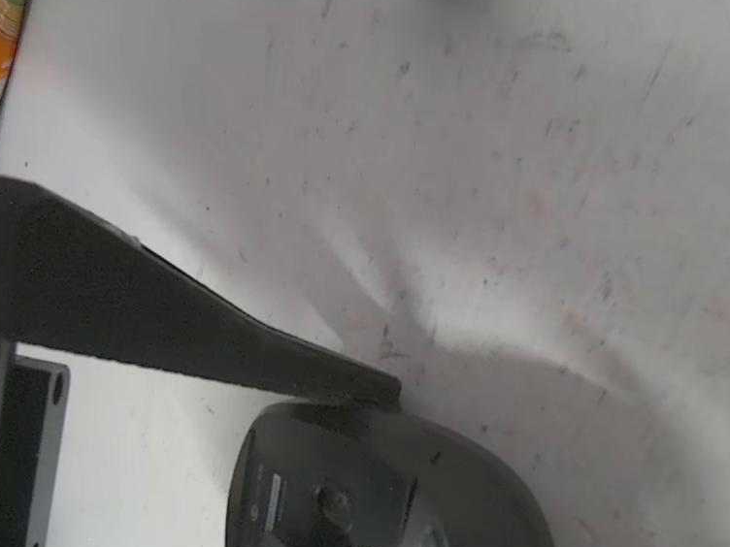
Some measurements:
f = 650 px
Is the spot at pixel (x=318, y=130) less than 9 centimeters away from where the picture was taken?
No.
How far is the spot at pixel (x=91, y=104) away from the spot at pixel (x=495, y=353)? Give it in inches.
8.7 inches
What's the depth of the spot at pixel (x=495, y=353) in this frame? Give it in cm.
Looks like 12.2 centimeters.
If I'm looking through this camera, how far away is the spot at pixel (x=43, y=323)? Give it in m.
I'd say 0.096 meters.
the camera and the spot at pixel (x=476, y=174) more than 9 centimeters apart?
Yes.
